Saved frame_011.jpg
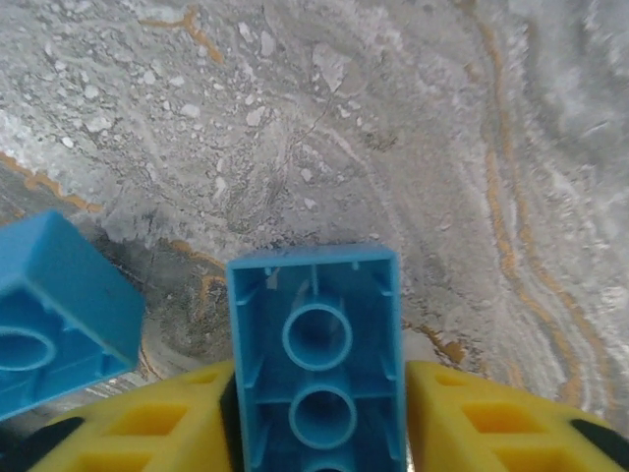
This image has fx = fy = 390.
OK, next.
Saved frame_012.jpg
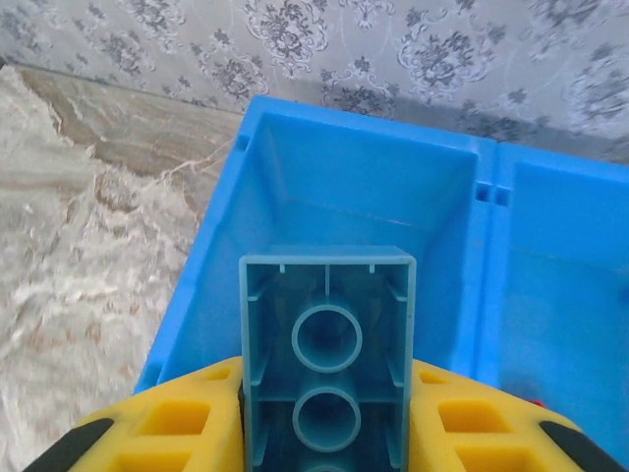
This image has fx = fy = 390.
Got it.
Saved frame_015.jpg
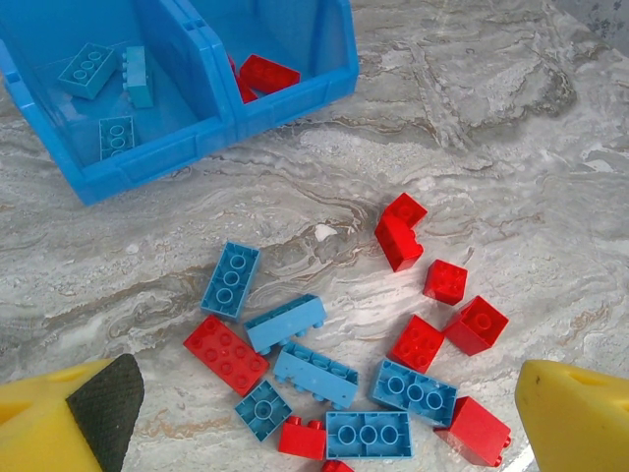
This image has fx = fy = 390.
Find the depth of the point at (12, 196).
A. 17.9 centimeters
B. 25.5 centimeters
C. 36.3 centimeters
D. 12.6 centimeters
C
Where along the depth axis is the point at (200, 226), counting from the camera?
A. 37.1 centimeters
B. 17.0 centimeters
A
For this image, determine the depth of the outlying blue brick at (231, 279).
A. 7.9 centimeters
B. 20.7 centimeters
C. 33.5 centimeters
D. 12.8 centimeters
C
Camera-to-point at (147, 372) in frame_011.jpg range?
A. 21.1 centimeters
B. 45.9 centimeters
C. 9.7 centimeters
C
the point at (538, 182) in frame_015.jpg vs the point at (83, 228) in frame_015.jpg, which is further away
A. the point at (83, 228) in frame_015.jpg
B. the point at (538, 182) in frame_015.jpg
B
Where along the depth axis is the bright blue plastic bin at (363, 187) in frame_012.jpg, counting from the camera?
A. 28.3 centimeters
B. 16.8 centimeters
A
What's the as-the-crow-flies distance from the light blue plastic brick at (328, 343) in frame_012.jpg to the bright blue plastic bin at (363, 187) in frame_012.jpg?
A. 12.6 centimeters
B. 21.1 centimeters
B
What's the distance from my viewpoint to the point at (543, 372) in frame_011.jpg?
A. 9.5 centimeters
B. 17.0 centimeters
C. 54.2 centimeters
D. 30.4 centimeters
A
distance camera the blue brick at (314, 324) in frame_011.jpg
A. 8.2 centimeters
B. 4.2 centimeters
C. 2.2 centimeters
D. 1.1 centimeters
A
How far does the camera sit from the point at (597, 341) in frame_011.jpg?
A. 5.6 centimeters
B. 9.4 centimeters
B
